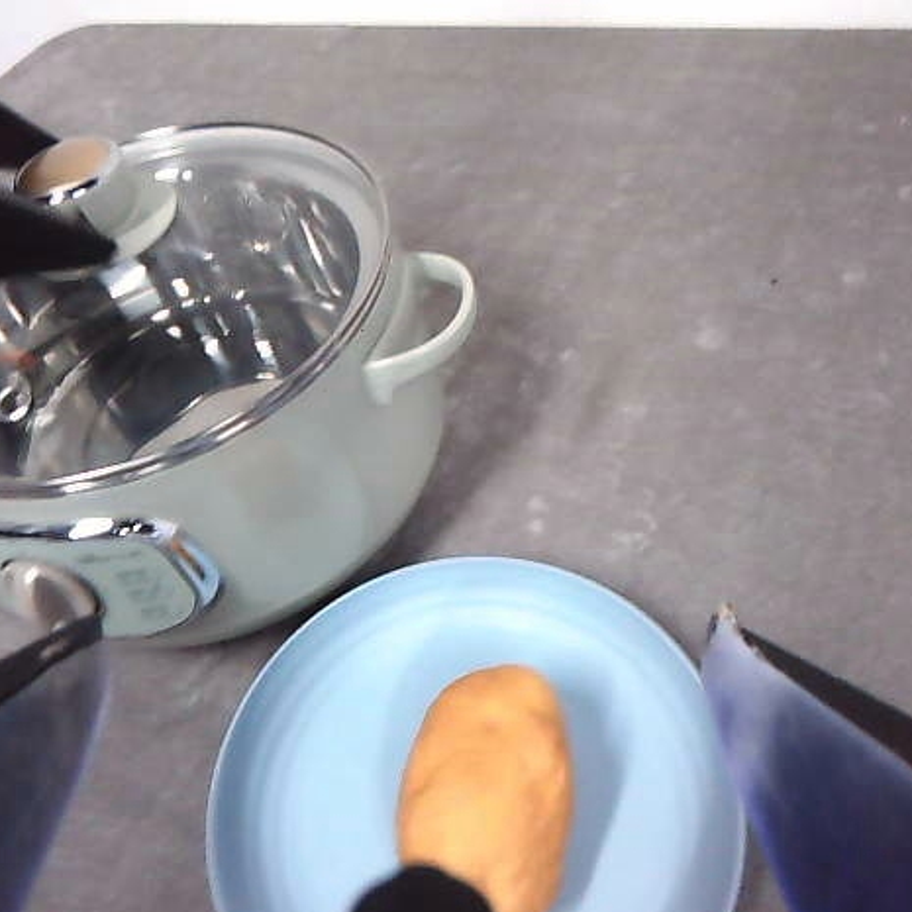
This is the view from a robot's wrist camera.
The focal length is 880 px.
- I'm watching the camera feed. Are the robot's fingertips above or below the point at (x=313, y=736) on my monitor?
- above
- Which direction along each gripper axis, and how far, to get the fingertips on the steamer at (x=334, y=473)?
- left: 0.030 m, then down: 0.062 m, then forward: 0.224 m
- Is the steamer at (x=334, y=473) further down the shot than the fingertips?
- no
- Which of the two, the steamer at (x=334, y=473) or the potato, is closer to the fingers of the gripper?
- the potato
